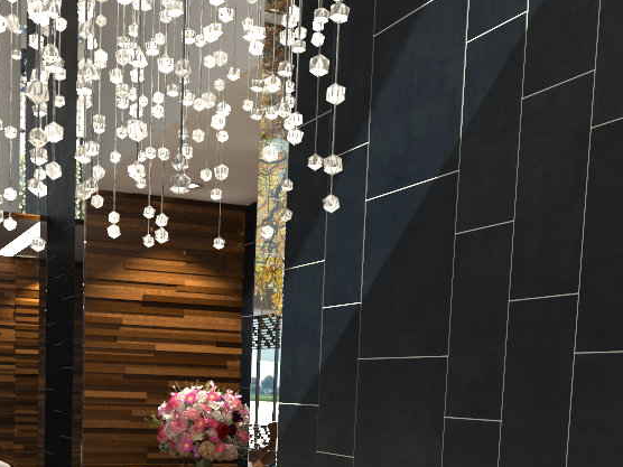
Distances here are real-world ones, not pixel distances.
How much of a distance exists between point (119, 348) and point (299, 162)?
12.1 ft

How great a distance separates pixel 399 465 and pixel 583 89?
127 cm

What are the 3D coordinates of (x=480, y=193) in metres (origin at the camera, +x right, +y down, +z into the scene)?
(0.49, -0.11, 3.02)

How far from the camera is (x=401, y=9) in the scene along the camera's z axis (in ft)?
11.7

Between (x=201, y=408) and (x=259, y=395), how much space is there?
2.43 metres

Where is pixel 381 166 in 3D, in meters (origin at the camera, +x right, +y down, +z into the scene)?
(0.24, -0.22, 3.55)

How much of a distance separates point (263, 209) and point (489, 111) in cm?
157

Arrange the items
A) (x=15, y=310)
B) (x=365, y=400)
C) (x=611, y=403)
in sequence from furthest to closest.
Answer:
(x=15, y=310) → (x=365, y=400) → (x=611, y=403)

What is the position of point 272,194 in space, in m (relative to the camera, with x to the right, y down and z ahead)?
(-0.17, -0.16, 4.35)

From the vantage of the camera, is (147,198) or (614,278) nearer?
(614,278)

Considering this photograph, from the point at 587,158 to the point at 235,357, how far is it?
17.8ft

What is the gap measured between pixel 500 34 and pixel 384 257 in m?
0.79

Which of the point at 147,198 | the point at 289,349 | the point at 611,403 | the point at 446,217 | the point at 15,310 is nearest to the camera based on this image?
the point at 611,403

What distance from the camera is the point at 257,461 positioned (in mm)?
4223

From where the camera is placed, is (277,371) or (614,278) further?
(277,371)

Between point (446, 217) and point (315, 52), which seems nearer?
point (446, 217)

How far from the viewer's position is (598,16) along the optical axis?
2690mm

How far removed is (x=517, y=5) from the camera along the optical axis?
299 centimetres

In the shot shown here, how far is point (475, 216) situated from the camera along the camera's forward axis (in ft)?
9.92

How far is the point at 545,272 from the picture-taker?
2708mm

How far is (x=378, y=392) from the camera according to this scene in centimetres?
338

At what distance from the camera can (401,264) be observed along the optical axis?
3352 millimetres

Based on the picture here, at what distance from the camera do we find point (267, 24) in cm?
458
